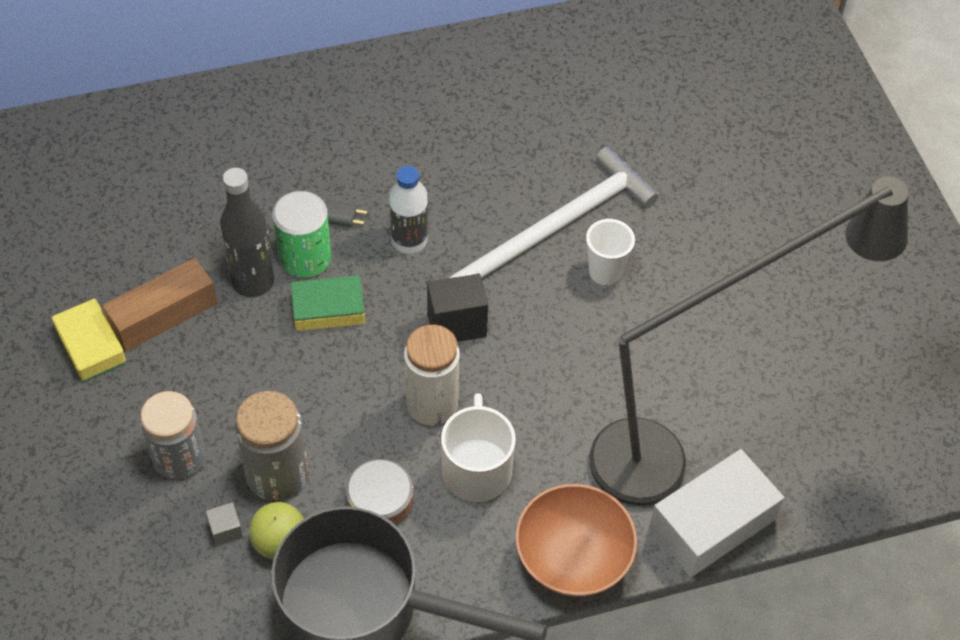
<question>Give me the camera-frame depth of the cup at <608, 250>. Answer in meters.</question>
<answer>2.19</answer>
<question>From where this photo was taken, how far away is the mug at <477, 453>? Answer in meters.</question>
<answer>2.03</answer>
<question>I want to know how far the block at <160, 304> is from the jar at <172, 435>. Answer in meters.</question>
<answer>0.25</answer>
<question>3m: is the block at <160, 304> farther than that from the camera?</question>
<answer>No</answer>
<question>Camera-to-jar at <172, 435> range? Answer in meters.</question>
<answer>1.91</answer>
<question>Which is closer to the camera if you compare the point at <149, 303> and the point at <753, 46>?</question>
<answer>point at <149, 303></answer>
